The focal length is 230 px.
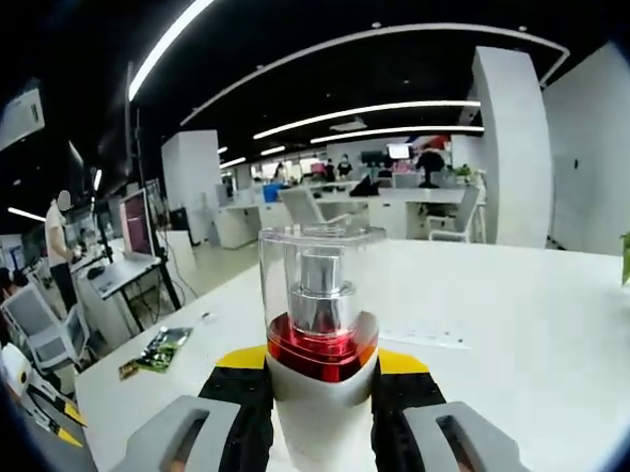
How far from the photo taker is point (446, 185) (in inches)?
125.04

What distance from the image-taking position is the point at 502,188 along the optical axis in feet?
5.722

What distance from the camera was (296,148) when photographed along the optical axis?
5397 millimetres

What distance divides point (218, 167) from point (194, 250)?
1864mm

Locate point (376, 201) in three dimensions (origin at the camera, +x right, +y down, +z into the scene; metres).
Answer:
(0.614, -0.352, 2.198)

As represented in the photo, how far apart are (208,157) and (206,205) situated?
109.0 centimetres

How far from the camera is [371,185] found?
8.083 ft

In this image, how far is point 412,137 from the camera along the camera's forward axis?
4.833 metres

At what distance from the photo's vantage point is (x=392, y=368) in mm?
79

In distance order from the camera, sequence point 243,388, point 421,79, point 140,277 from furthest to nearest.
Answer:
point 421,79
point 140,277
point 243,388

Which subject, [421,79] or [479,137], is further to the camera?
[479,137]

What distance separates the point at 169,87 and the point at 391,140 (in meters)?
4.817

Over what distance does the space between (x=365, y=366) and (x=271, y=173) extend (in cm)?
565.6

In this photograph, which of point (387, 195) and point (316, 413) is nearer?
point (316, 413)

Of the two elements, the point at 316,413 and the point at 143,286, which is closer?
the point at 316,413

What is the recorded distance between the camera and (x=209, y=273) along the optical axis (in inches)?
106.64

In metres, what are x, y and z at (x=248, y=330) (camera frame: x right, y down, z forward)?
(-0.152, 0.210, 0.462)

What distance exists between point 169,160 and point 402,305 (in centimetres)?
519.9

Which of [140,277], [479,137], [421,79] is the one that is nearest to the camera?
[140,277]

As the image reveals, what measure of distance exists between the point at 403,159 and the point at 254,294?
477.6cm

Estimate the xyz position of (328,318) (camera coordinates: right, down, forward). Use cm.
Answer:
(0.4, 2.7, 7.1)

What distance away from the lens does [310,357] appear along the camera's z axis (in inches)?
2.82

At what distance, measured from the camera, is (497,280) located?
479mm
